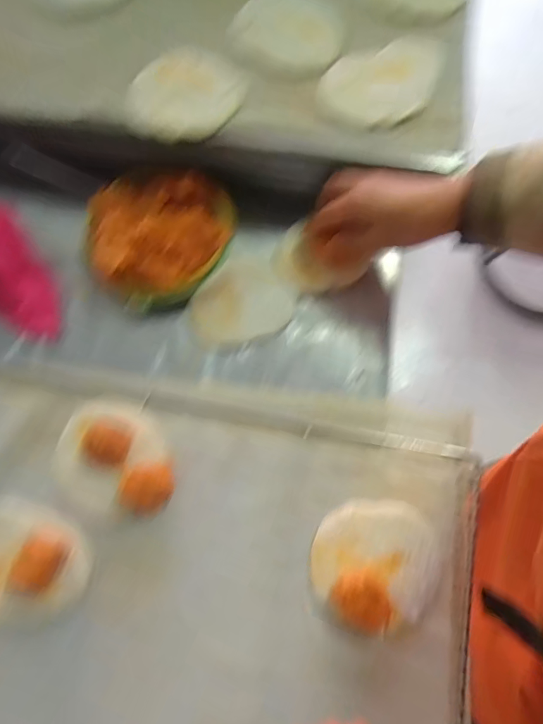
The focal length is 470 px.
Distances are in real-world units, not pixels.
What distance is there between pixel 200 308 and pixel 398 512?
24.6 centimetres

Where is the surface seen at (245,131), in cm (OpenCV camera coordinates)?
(-2.4, -20.6, 41.8)

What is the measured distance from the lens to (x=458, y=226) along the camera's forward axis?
0.36 metres

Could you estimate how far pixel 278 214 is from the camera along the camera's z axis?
19.40 inches

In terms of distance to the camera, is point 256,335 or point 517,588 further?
point 517,588

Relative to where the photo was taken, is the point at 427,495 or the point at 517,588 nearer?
the point at 427,495

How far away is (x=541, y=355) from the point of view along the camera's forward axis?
4.034 feet

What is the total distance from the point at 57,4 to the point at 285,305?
1.209ft

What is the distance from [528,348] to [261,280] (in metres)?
1.04

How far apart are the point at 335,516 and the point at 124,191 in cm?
36.7

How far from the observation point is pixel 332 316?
450 millimetres

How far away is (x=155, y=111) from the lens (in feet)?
1.38

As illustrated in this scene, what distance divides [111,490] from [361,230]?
1.005 ft

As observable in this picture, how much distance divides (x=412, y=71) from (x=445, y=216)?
0.16 meters

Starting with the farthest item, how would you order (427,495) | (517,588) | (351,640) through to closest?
1. (517,588)
2. (427,495)
3. (351,640)

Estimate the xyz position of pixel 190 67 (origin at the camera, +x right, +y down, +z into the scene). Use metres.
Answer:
(-0.075, -0.271, 0.429)

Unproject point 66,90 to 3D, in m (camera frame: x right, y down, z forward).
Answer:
(-0.192, -0.256, 0.438)

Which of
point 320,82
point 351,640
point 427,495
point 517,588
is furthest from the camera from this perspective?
point 517,588

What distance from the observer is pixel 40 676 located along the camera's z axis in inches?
13.53

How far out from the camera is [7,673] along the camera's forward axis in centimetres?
34.3

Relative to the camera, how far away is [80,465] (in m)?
0.40

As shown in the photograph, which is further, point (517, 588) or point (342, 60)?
point (517, 588)

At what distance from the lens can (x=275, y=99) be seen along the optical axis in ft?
1.40
